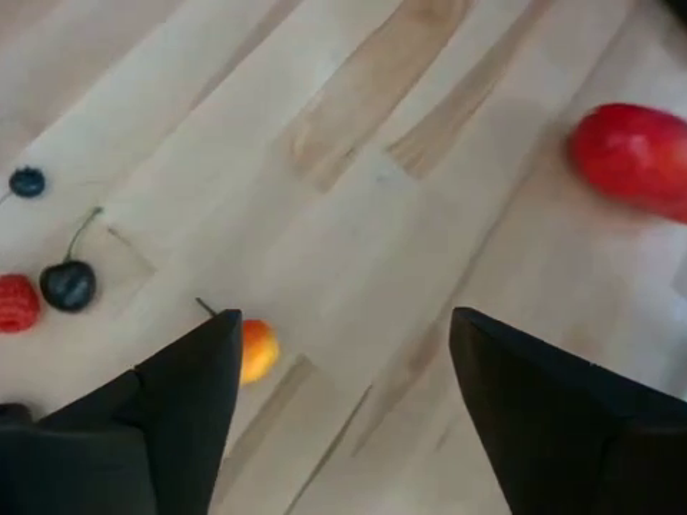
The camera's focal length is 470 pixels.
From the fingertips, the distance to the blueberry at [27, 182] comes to 19.3 cm.
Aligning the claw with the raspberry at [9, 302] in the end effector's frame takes 14.4 cm to the left and 3.5 cm down.
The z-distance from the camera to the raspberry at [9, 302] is 20.3 cm.
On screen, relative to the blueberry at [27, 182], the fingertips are lower.
